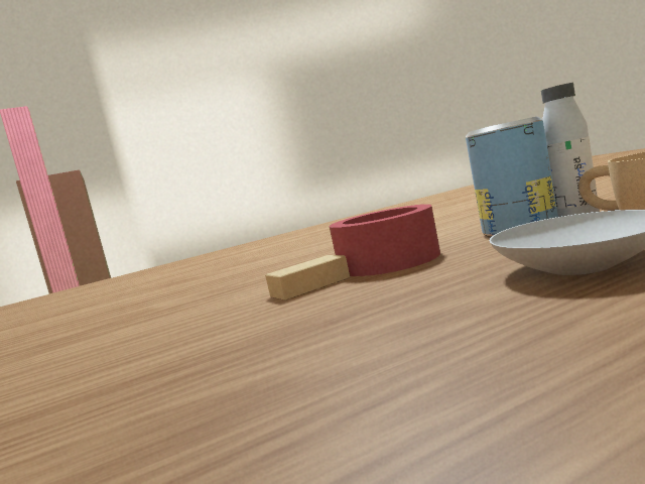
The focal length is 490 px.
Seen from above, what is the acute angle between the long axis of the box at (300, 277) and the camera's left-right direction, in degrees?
31
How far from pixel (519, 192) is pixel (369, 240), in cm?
15
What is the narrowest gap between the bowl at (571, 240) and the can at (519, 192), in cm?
9
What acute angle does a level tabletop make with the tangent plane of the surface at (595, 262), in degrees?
34
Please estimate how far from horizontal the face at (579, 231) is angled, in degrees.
40
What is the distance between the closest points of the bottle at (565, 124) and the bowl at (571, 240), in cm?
12
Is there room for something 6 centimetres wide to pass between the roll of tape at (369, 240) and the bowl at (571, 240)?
yep
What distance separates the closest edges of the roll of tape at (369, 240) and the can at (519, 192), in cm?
5
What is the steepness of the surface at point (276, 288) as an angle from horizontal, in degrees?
89
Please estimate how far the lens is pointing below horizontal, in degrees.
7
